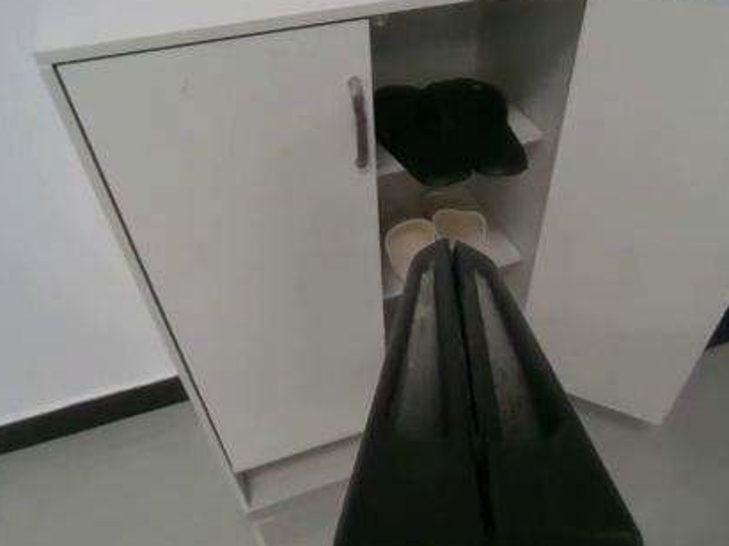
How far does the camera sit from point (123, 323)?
1019 mm
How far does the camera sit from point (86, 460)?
1098 mm
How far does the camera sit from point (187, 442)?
1115 mm
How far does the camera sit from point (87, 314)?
985 mm
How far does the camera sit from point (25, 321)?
955 mm
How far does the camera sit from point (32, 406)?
1077 mm
